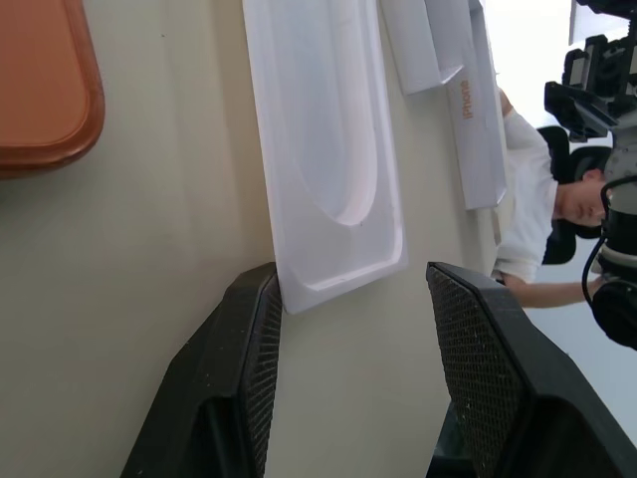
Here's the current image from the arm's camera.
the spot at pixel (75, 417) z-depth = 7 centimetres.
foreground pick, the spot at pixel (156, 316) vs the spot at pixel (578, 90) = The spot at pixel (156, 316).
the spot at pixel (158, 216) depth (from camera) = 8 centimetres.
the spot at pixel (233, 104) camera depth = 10 centimetres.
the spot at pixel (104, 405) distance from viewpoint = 7 centimetres.
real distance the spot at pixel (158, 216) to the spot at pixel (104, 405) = 4 centimetres.
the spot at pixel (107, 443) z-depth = 7 centimetres.
